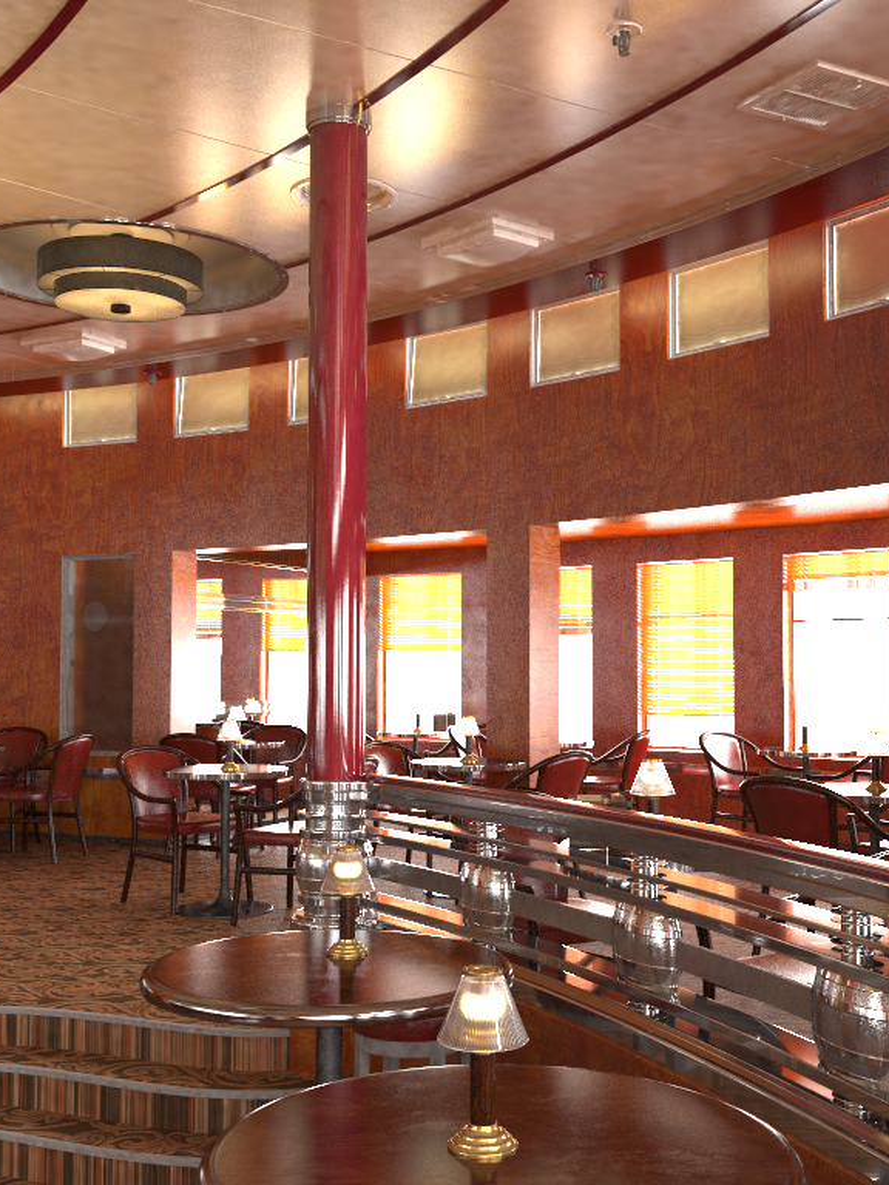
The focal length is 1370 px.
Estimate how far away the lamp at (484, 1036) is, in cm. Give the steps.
Edges: (490, 965), (471, 1163)
True span: about 28.3 cm
Apparent span = sqrt((490 - 471)^2 + (1163 - 965)^2) = 199 px
Distance = focal length * true span / apparent span = 1370 * 28.3 / 199 = 194.8 cm
